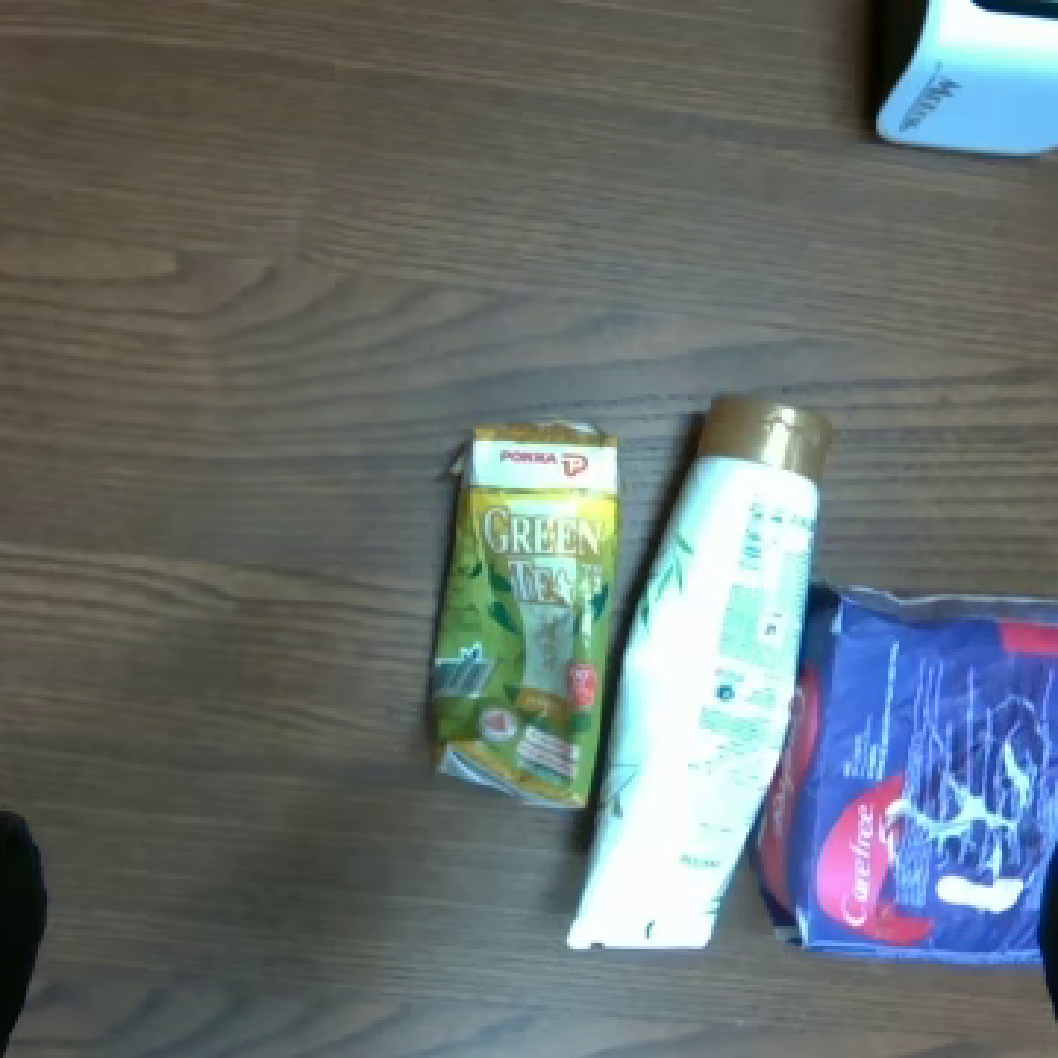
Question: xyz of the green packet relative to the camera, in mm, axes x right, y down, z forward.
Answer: (0, 31, 340)

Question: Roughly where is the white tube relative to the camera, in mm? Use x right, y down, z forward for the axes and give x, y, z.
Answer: (68, 50, 355)

